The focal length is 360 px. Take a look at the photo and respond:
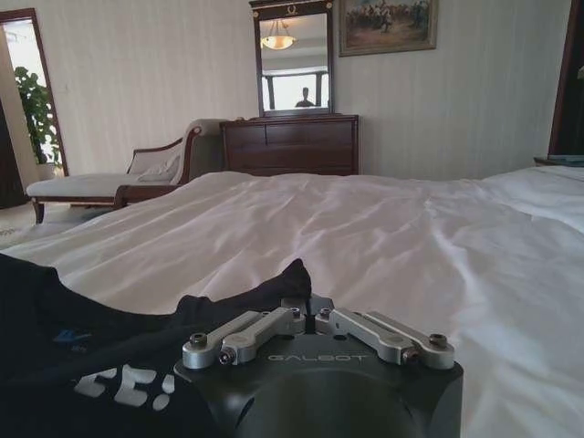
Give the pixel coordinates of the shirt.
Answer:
(81,337)

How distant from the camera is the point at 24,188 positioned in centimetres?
435.5

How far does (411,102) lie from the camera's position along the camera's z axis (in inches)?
122.44

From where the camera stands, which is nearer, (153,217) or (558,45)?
(153,217)

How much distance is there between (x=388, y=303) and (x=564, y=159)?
1898mm

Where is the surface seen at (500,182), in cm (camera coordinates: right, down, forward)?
(70.2, -13.4, 117.2)

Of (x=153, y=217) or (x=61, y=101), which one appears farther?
(x=61, y=101)

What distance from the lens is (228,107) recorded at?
3.465m

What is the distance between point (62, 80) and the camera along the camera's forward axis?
375.9cm

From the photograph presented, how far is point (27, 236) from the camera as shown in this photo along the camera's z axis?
117.78 inches

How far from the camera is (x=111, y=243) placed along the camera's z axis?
711 millimetres

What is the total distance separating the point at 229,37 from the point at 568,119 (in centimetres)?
290.6

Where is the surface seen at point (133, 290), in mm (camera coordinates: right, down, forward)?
(-229, 102, 529)

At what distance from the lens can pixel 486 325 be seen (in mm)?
400

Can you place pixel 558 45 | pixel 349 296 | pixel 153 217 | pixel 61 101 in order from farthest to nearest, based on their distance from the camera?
pixel 61 101 > pixel 558 45 > pixel 153 217 > pixel 349 296

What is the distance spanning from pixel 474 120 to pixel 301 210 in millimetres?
2742

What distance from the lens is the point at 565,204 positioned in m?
0.732

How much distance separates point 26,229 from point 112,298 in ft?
11.431
